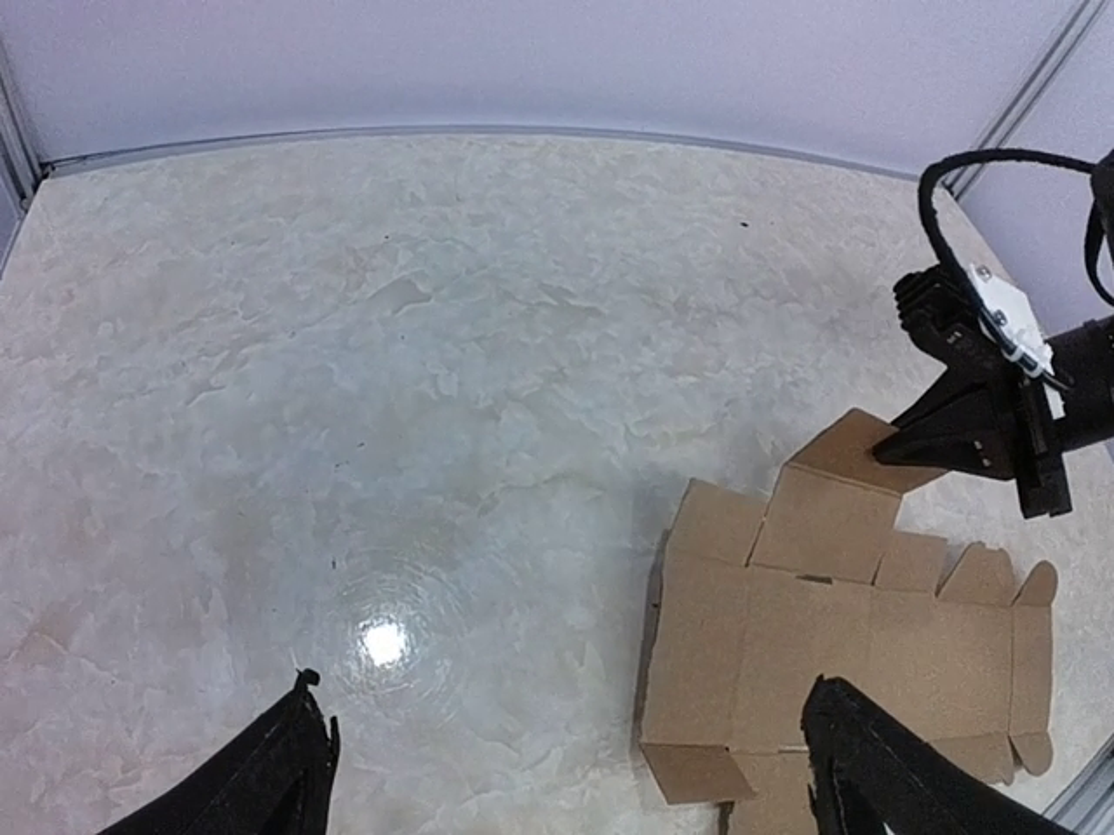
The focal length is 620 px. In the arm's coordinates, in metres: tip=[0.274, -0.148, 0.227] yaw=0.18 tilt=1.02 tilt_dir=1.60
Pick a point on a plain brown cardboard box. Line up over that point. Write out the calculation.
Plain brown cardboard box: pixel (803, 587)
Spot straight below the gripper: (459, 744)
Error right in the picture ≈ 0.203 m
Error up in the picture ≈ 0.085 m
Picture right, in the arm's axes = (cos(yaw), sin(yaw)) = (cos(0.18), sin(0.18)) = (0.984, 0.179)
Picture up, in the arm's axes = (-sin(yaw), cos(yaw)) = (-0.179, 0.984)
Move = error right × picture right + error up × picture up = 0.203 × (0.984, 0.179) + 0.085 × (-0.179, 0.984) = (0.185, 0.120) m
Goal = tip + move = (0.274, -0.148) + (0.185, 0.120) = (0.459, -0.028) m
Length of the move = √(0.185² + 0.120²) = 0.221 m
Lined up before the move (within 0.02 m)? 0.221 ≥ 0.02, so no
